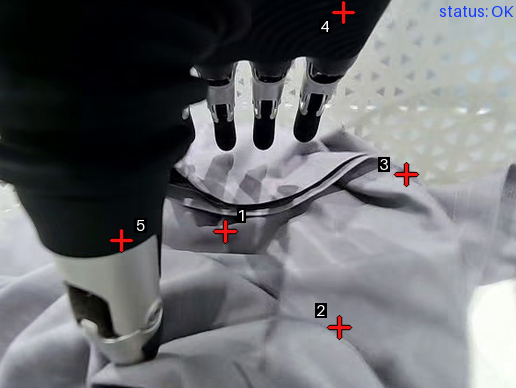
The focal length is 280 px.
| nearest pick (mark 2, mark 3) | mark 2 |
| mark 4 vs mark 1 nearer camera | mark 4 |
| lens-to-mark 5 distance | 6.3 cm |
